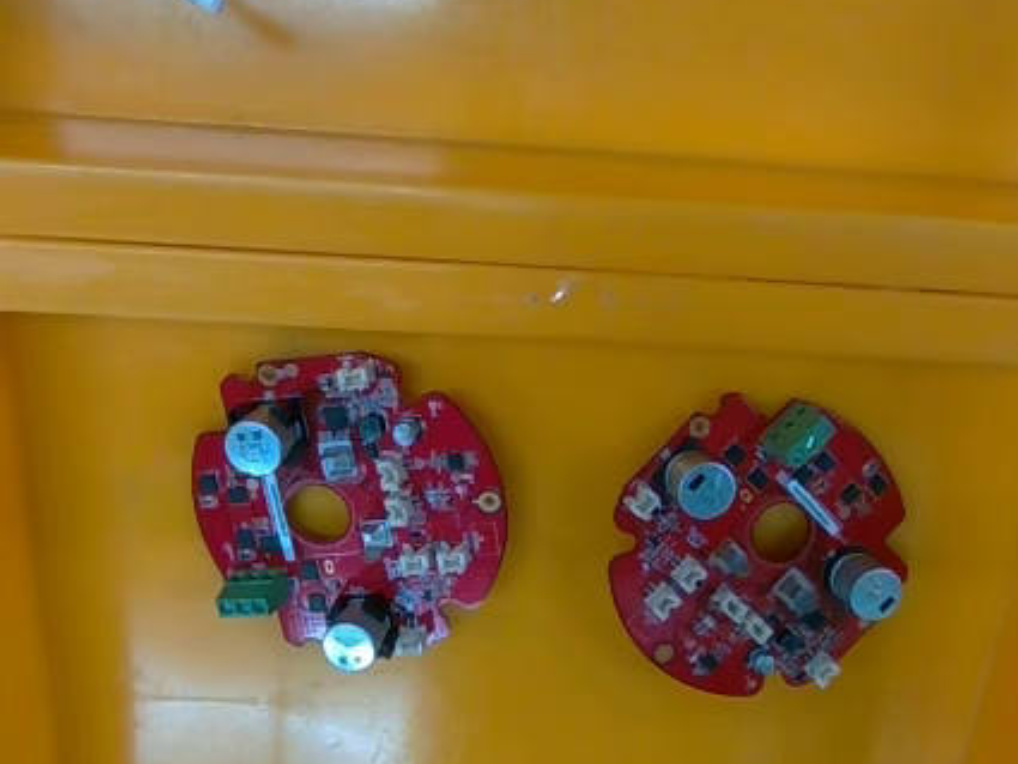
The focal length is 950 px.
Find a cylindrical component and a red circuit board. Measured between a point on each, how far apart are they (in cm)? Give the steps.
Cylindrical component: at (863, 585), depth ≈ 26.8 cm
Red circuit board: at (695, 602), depth ≈ 27.7 cm
Gap in the image plane ≈ 4.7 cm
Depth gap = 27.7 - 26.8 = 0.9 cm
Distance = √(gap in the image plane² + depth gap²) = √(4.7² + 0.9²) = 4.8 cm
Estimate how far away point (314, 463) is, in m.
0.263
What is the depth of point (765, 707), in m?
0.307
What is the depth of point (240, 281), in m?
0.190
